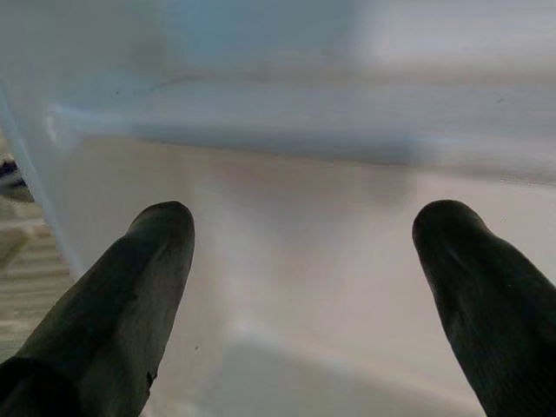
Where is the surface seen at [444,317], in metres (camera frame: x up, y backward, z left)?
(-0.027, -0.082, -0.039)

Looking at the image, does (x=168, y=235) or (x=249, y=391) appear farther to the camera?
(x=249, y=391)

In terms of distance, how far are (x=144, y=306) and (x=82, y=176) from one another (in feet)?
0.281

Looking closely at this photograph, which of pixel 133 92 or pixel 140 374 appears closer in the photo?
pixel 140 374

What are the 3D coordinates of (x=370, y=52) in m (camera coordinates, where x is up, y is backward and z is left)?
(0.055, -0.128, -0.034)

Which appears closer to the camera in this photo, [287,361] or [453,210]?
[453,210]

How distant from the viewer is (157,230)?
3.14 inches

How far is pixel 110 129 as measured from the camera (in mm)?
122

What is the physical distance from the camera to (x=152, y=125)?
115 millimetres

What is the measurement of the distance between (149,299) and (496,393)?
2.68 inches

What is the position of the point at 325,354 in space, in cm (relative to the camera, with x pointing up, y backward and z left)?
(-9.0, -20.8, -2.9)

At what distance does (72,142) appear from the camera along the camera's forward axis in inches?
4.93

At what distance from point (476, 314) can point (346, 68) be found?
9.8cm

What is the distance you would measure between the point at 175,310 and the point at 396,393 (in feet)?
0.527

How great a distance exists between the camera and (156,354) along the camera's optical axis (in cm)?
7.2

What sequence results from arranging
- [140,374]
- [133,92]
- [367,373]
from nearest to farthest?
[140,374]
[133,92]
[367,373]

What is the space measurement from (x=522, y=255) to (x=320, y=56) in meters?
0.099

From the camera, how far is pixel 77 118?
0.406 feet

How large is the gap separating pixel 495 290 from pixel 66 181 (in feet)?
0.445

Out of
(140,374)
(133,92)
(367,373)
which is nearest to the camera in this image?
(140,374)

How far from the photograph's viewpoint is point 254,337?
0.225 metres

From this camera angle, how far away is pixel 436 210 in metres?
0.090

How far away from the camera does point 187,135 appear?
0.112 m
